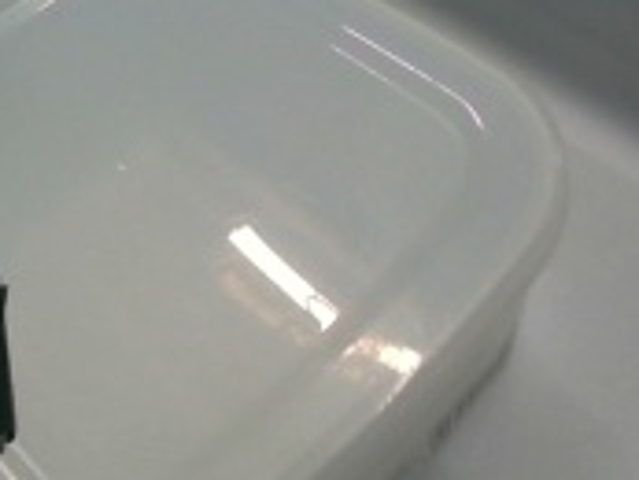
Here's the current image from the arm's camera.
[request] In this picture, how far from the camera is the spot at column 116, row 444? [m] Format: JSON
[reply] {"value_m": 0.179}
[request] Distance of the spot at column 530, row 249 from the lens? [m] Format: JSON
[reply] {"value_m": 0.192}
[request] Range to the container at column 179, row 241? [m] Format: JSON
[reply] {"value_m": 0.207}
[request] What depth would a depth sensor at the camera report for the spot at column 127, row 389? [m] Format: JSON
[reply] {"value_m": 0.187}
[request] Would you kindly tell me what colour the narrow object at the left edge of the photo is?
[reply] It is very dark, close to black.
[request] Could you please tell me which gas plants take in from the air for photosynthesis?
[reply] Plants take in carbon dioxide for photosynthesis.
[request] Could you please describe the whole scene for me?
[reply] A translucent, whitish plastic container with a rounded corner fills most of the view, resting on a pale grey surface. Bright reflections of light shine on its smooth top and near its edge. The image is somewhat blurry, and part of a dark object shows at the left edge.
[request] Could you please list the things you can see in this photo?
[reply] A plastic container, a pale surface, and a dark object at the left edge.
